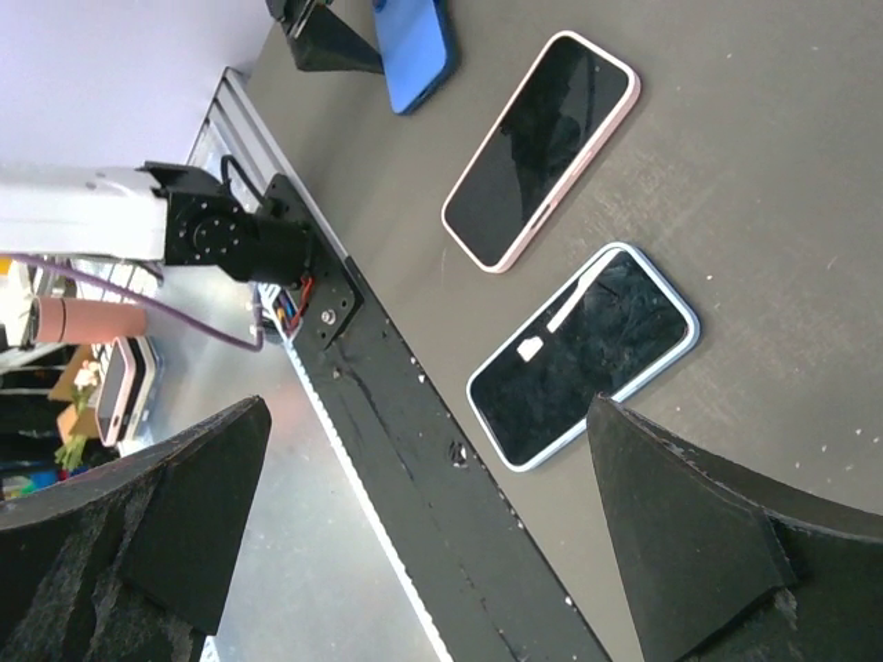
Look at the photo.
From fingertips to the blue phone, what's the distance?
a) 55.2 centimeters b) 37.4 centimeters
b) 37.4 centimeters
